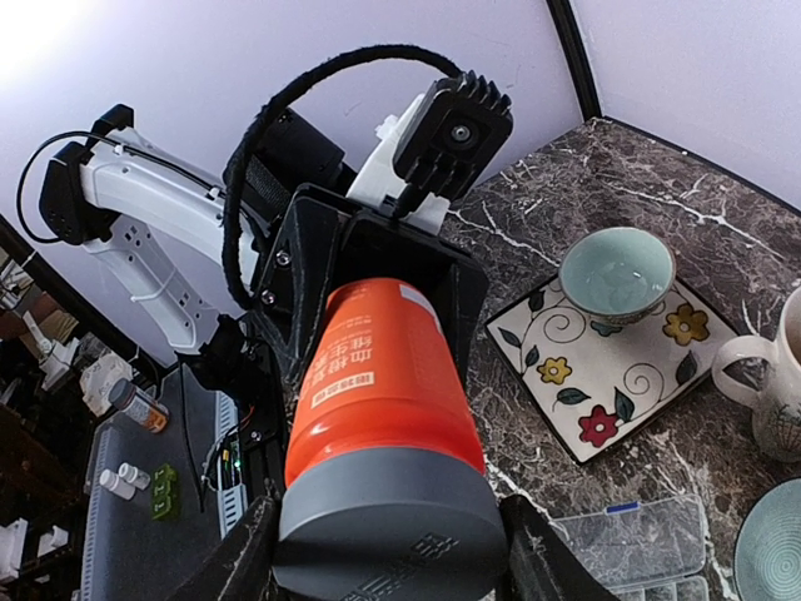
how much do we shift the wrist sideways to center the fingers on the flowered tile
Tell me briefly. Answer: My estimate is 20.3 cm right.
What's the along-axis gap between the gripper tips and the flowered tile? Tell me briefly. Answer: Still 24.9 cm.
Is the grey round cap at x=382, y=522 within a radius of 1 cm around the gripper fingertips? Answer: No.
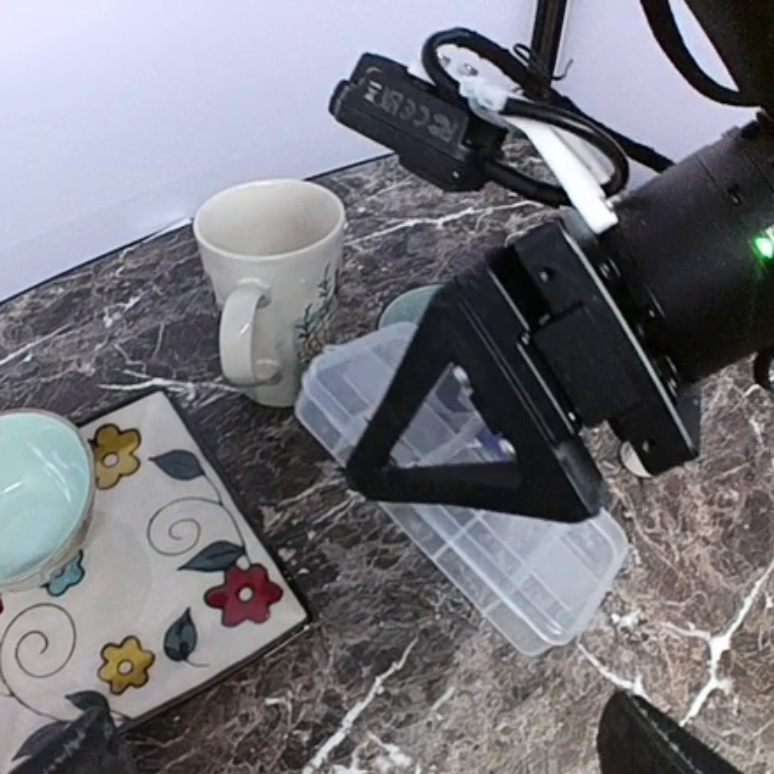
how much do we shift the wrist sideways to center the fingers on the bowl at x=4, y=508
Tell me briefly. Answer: My estimate is 22.0 cm left.
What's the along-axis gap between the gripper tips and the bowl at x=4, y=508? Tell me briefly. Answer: Still 21.5 cm.
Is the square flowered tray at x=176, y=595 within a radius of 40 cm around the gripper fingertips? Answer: Yes.
